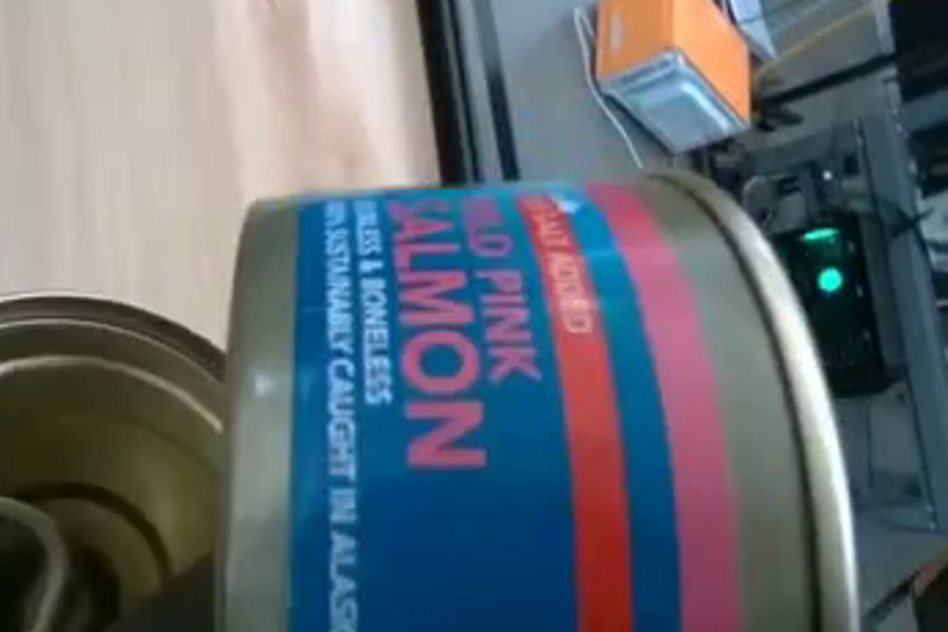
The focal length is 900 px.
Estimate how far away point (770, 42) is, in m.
3.01
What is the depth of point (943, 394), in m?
2.49
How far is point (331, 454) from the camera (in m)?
0.07
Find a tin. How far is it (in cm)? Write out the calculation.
Pixel: (539, 619)
Edge pixels: (222, 535), (849, 530)
Size in the image = √((849 − 222)² + (535 − 530)²) = 627 px
Physical size ≈ 4.8 cm
Distance from the camera = focal length × physical size ÷ size in the image = 900 × 4.8 ÷ 627 = 6.9 cm
